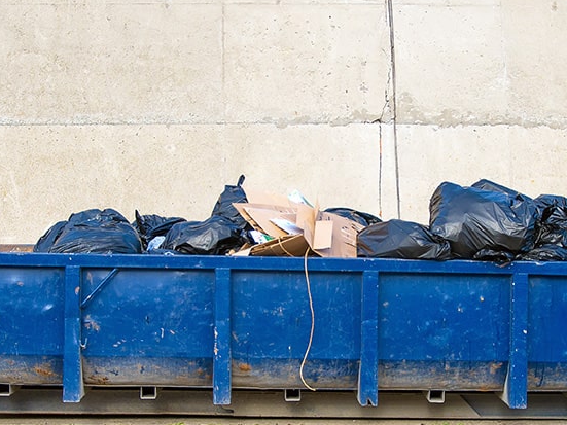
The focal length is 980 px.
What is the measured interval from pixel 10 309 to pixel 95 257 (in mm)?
591

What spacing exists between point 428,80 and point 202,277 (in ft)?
11.7

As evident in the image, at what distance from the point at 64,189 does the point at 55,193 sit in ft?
0.28

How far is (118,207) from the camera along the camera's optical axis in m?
8.49

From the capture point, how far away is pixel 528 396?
621cm

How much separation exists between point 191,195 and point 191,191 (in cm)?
3

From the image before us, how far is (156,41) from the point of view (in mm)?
8594

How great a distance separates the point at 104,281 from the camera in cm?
584

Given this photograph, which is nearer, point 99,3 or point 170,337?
point 170,337

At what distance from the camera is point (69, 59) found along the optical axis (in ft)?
28.1

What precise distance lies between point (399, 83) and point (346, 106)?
1.68 ft

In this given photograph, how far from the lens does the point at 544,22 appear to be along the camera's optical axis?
8677mm

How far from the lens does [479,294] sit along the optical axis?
5.85m

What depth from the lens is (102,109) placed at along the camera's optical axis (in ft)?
28.0

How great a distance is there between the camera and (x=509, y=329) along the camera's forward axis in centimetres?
585

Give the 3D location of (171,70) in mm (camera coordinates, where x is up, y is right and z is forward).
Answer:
(1226, -967, 8566)

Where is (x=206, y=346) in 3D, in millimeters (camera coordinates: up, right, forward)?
(-800, -461, 5874)

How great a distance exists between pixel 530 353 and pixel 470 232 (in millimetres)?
830

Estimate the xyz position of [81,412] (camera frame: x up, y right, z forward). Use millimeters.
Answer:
(-1253, -1265, 6182)

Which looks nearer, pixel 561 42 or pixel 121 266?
pixel 121 266

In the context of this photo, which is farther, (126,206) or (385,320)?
(126,206)
